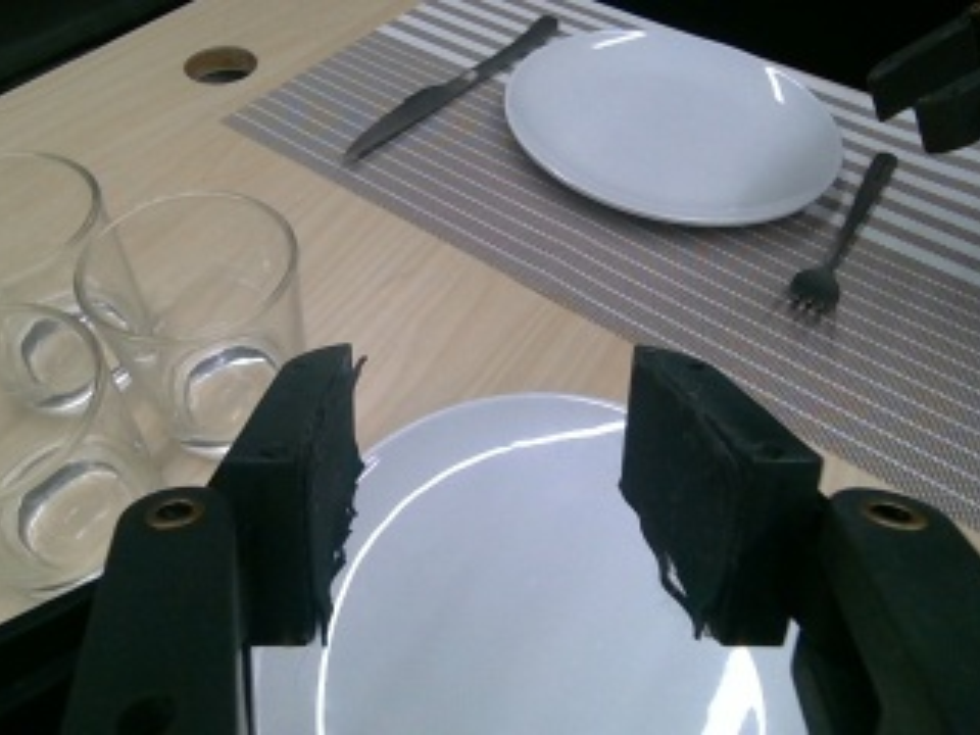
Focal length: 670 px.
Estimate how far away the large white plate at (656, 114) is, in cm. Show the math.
Physical size ≈ 19.8 cm
Edge pixels: (513, 78), (832, 177)
Size in the image = √((832 - 513)² + (177 - 78)²) = 334 px
Distance from the camera = focal length · physical size / size in the image = 670 · 19.8 / 334 = 39.7 cm
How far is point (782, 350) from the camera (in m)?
0.32
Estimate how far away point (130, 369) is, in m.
0.22
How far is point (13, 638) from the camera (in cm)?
6.3
